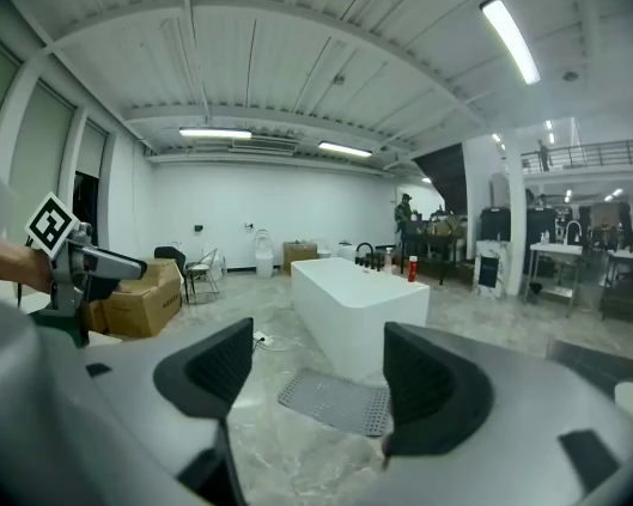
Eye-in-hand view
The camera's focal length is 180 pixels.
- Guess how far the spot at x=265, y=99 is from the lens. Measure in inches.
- Seen from the camera, the spot at x=265, y=99 lies at a depth of 80 inches.
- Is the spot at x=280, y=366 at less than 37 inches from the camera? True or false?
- false
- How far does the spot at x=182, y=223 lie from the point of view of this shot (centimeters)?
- The distance from the camera to the spot at x=182, y=223 is 336 centimeters.
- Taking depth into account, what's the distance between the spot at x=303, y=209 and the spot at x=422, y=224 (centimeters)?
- The segment joining the spot at x=303, y=209 and the spot at x=422, y=224 has a length of 283 centimeters.
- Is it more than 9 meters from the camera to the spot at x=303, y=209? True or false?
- false
